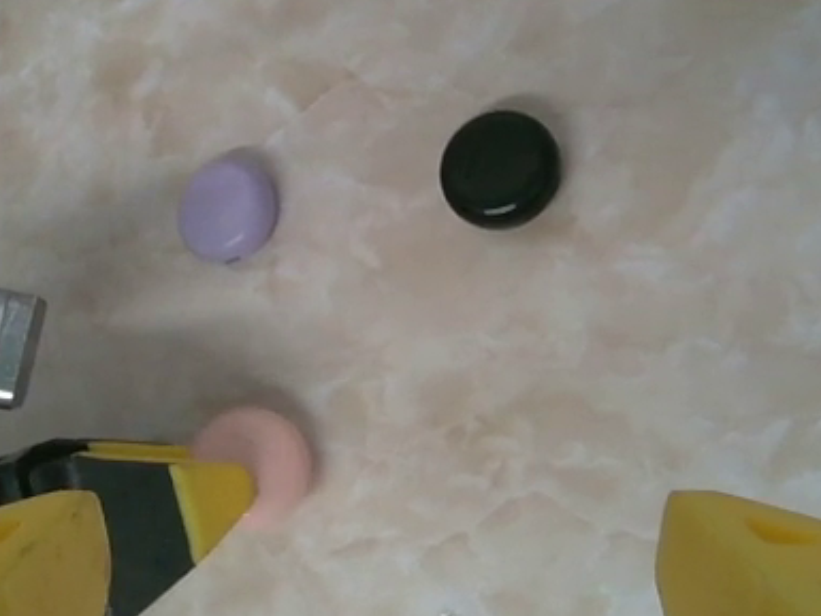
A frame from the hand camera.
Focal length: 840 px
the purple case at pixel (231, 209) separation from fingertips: 29.9 cm
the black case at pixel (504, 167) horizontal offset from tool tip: 5.0 cm to the right
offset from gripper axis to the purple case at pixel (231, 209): 6.6 cm to the left, then 9.1 cm down
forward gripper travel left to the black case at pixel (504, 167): 23.7 cm
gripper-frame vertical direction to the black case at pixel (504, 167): down
